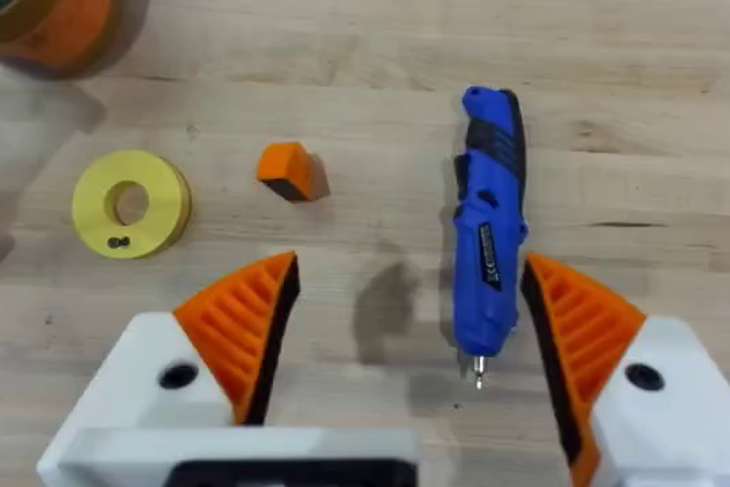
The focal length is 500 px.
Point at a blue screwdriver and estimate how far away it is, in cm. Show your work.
Pixel: (492, 161)
Opposite edges: (489, 356), (491, 90)
Size in the image = sqrt((491 - 489)^2 + (356 - 90)^2) = 266 px
True size ≈ 19.8 cm
Depth = focal length * true size / size in the image = 500 * 19.8 / 266 = 37.2 cm
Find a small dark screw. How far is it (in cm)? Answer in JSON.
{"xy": [116, 242], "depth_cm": 38.7}
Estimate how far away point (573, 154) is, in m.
0.40
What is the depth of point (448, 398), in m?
0.39
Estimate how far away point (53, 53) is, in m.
0.38
